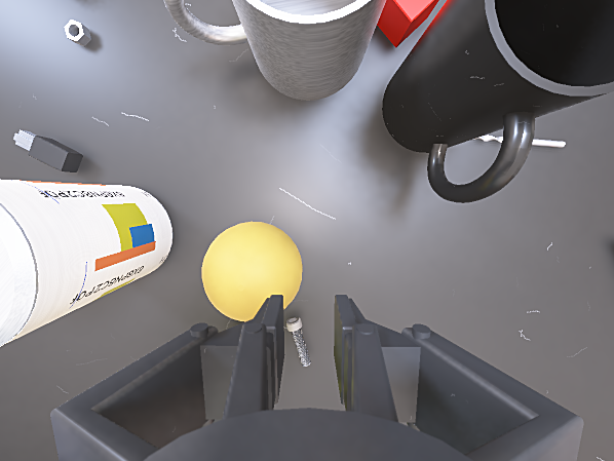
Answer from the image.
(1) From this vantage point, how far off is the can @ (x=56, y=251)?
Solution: 4.2 in
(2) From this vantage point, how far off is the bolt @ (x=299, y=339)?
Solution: 8.1 in
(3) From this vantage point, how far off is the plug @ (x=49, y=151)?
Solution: 7.1 in
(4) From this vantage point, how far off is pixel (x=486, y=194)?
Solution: 4.6 in
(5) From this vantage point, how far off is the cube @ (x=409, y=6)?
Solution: 6.0 in
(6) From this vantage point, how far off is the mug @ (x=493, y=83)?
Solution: 3.6 in
